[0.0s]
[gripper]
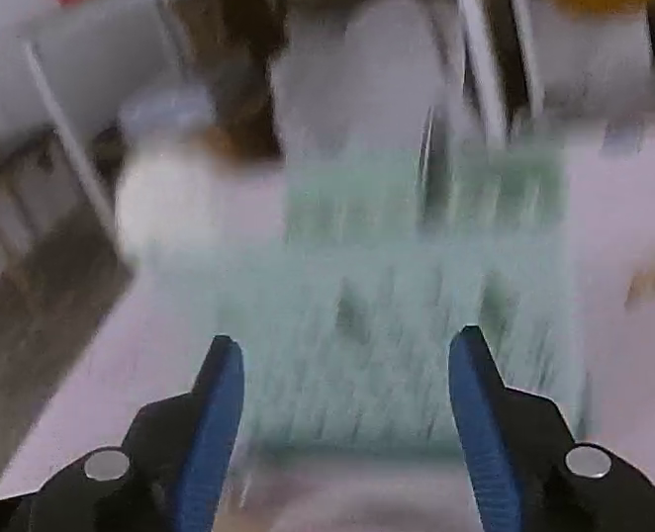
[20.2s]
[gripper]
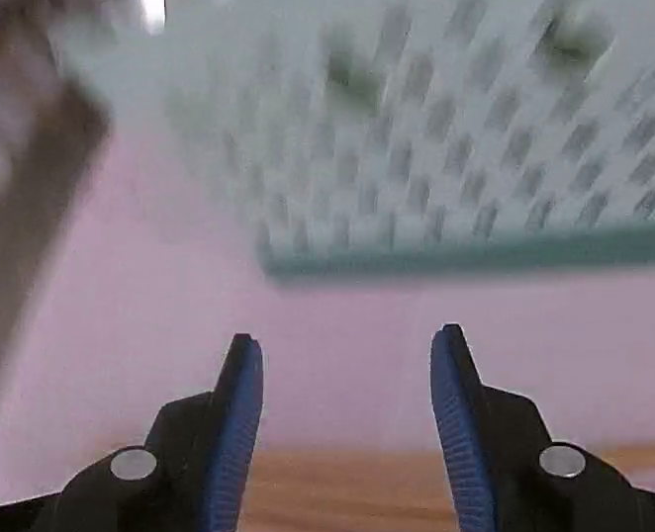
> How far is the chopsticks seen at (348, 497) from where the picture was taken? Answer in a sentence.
The chopsticks seen at (348, 497) has a depth from the camera of 20 cm.
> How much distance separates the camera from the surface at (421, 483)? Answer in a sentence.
The range from the camera to the surface at (421, 483) is 19 cm.
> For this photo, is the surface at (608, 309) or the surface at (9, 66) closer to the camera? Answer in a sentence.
For the surface at (608, 309) versus the surface at (9, 66), closer to the camera is the surface at (608, 309).
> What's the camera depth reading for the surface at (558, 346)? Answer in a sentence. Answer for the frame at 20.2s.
The distance from the camera to the surface at (558, 346) is 19 cm.
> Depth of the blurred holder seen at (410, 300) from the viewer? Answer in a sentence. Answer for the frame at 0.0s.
The blurred holder seen at (410, 300) sits 24 cm from the camera.
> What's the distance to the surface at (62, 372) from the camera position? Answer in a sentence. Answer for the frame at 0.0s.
The depth of the surface at (62, 372) is 131 cm.
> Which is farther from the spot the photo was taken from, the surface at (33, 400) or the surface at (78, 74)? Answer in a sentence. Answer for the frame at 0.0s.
Comparing the surface at (33, 400) with the surface at (78, 74), the object at greater depth is the surface at (78, 74).
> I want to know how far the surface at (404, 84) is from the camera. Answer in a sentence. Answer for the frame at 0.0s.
The surface at (404, 84) is at a depth of 154 cm.
